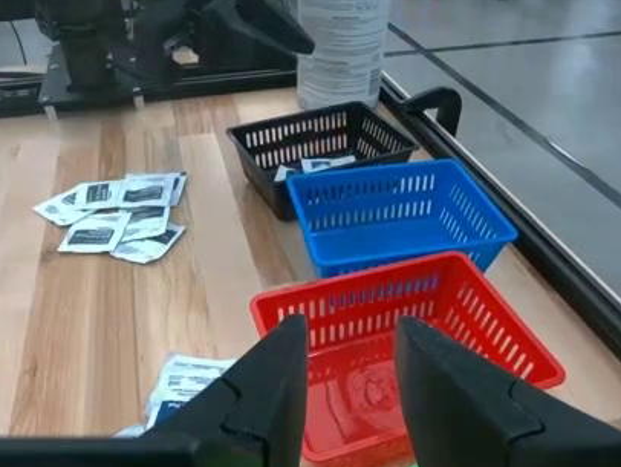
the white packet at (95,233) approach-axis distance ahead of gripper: 31.9 centimeters
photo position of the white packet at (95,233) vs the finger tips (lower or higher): Higher
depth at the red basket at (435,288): 34.9 centimeters
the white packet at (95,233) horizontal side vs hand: Left
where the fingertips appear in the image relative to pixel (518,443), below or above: Above
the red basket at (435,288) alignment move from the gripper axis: 8.1 centimeters to the right, then 9.4 centimeters down
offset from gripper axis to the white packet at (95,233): 19.7 centimeters to the left, then 8.6 centimeters down
